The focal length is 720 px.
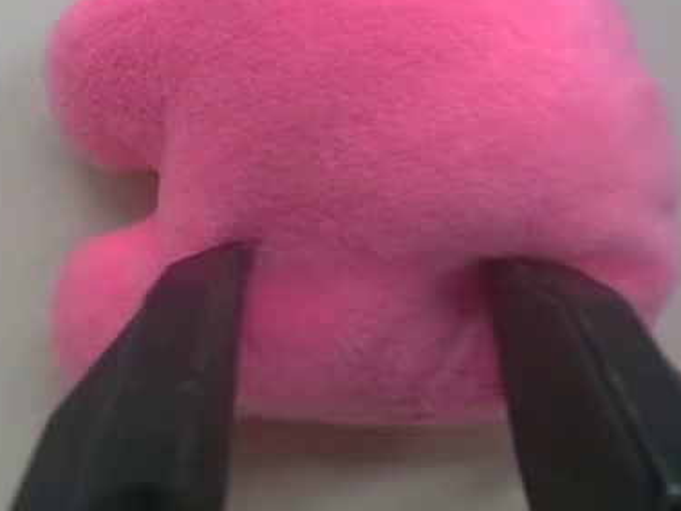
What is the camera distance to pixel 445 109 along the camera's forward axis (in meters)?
0.083

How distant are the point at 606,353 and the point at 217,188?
2.05 inches

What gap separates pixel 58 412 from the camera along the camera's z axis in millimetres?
67

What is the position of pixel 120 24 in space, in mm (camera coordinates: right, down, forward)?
(-33, -35, 104)

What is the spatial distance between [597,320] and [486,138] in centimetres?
2.4

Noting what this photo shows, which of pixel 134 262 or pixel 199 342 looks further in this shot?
pixel 134 262

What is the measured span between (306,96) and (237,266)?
2.3cm

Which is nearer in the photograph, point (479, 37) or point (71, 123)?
point (479, 37)

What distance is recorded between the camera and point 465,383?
0.099 m

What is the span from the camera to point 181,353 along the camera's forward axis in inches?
2.76

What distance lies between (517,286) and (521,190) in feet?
0.038

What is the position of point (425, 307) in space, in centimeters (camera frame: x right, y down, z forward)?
(1.1, 0.7, 9.4)

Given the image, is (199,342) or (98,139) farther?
(98,139)

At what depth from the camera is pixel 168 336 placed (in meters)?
0.072

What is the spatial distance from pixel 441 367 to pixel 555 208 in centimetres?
2.7

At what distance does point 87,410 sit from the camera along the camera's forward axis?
0.216 ft

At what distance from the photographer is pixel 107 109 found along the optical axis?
0.111m

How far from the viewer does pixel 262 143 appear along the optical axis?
0.091m

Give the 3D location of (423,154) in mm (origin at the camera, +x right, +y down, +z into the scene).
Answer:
(10, -12, 84)

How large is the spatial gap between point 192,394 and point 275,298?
3.1 centimetres

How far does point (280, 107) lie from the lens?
90mm
